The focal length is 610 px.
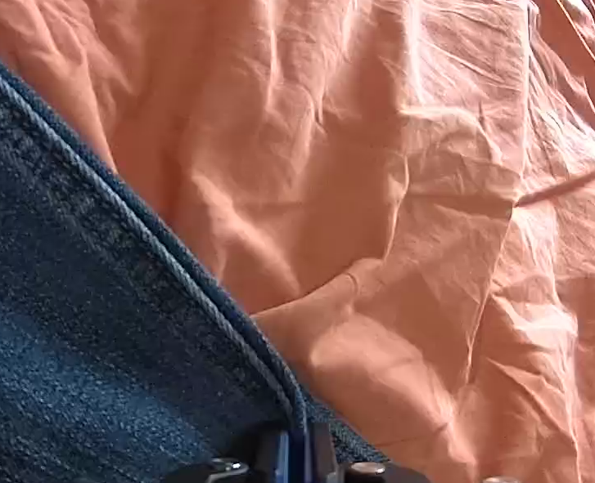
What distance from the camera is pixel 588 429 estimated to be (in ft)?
0.837

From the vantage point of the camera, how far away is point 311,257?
179 mm

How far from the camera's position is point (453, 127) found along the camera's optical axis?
9.07 inches

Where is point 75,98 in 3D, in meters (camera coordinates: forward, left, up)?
(0.137, 0.053, 0.035)

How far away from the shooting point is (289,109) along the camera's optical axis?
0.183 m

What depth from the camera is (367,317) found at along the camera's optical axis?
18.1 cm

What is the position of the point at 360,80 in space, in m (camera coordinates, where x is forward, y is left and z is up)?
(0.211, -0.022, 0.058)

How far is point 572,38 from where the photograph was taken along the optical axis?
38.1cm

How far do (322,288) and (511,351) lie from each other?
0.096m

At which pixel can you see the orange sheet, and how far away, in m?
(433,70), 0.239 m

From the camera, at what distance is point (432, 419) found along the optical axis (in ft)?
0.614

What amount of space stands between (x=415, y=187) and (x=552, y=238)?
0.387 feet

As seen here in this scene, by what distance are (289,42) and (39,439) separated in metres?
0.141

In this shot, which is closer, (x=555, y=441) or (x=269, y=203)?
(x=269, y=203)

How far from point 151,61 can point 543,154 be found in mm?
226

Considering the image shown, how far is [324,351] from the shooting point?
168 millimetres

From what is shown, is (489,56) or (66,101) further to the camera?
(489,56)

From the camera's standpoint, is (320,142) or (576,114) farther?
(576,114)
